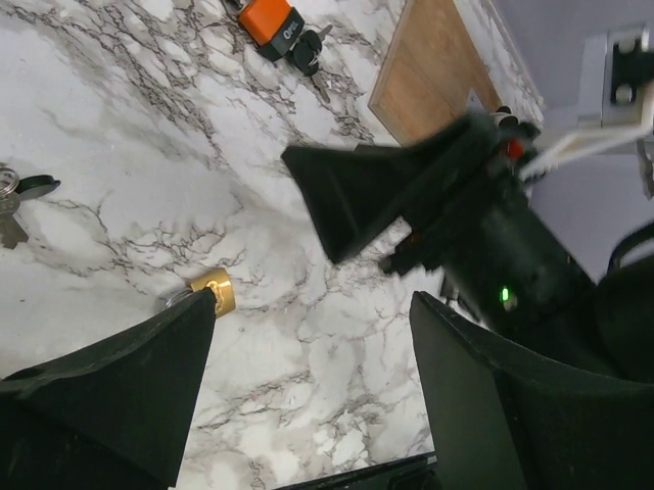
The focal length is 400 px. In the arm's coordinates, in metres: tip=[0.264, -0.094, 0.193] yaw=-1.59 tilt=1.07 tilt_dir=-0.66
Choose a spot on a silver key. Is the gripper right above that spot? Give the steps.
Silver key: pixel (12, 234)
Where the gripper would land: (125, 261)
Gap right in the image ≈ -0.061 m
Gap up in the image ≈ 0.021 m
Image right, in the arm's axes = (cos(yaw), sin(yaw)) = (cos(-1.59), sin(-1.59)) = (-0.019, -1.000)
Image up, in the arm's axes = (-sin(yaw), cos(yaw)) = (1.000, -0.019)
Move = gap right * image right + gap up * image up = -0.061 * (-0.019, -1.000) + 0.021 * (1.000, -0.019) = (0.022, 0.061) m
Goal = tip + move = (0.264, -0.094) + (0.022, 0.061) = (0.286, -0.033) m
Length of the move = sqrt(0.022^2 + 0.061^2) = 0.065 m
Lined up (within 0.02 m)? 0.065 >= 0.02, so no
